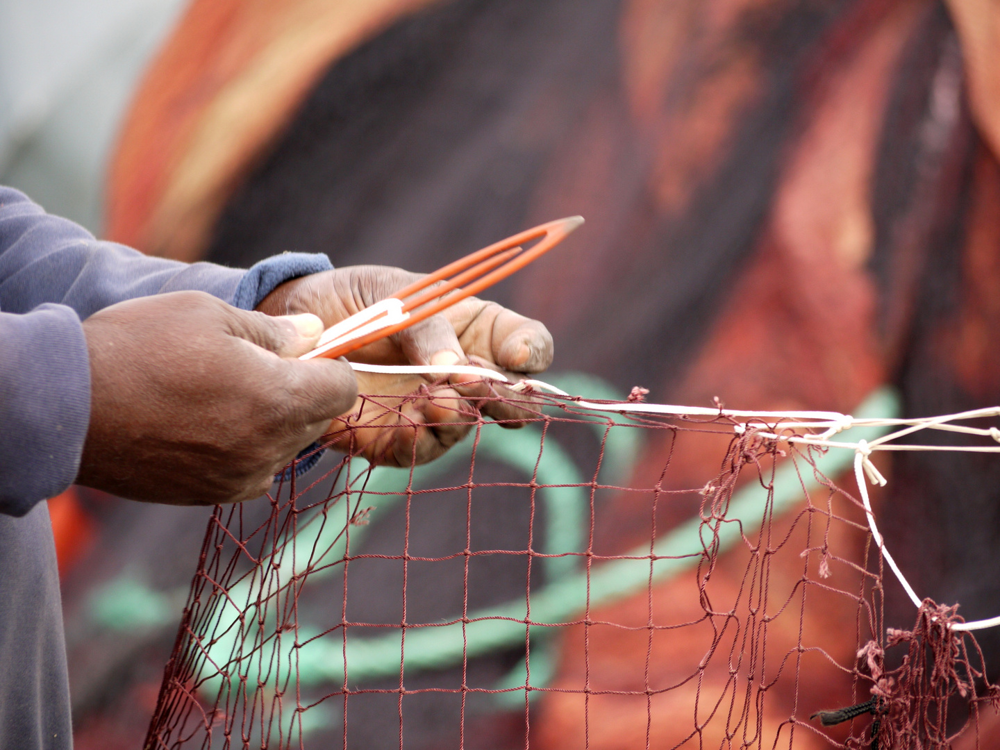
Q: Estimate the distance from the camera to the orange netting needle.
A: about 44.4 cm
